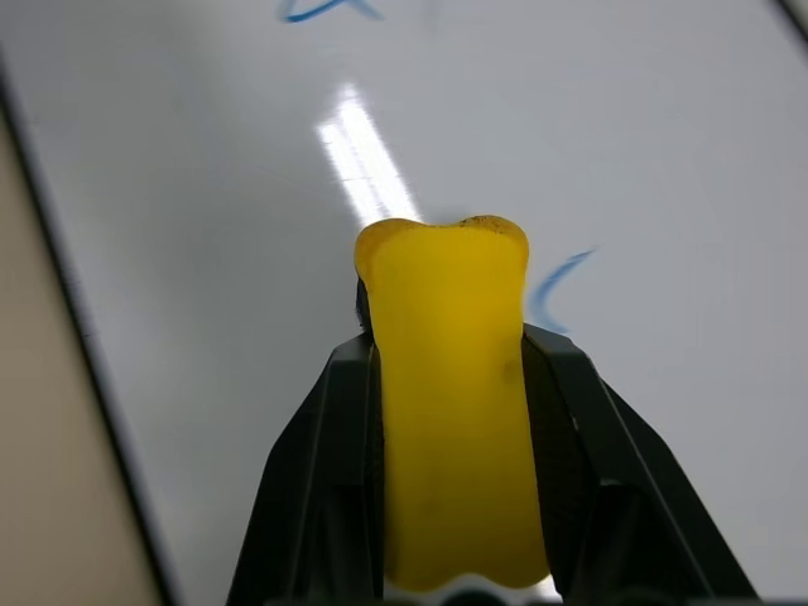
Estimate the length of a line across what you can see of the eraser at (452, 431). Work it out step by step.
Physical span ≈ 5.7 cm
Opposite edges: (439, 227), (462, 574)
Apparent span = √((462 − 439)² + (574 − 227)²) = 348 px
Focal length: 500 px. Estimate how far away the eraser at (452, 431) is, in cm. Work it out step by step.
Depth = focal length × physical span / apparent span = 500 × 5.7 / 348 = 8.2 cm
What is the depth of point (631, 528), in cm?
6.2
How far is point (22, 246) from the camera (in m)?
0.114
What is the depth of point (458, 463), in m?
0.078
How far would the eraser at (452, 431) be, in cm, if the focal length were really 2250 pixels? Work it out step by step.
Depth = focal length × physical span / apparent span = 2250 × 5.7 / 348 = 36.9 cm
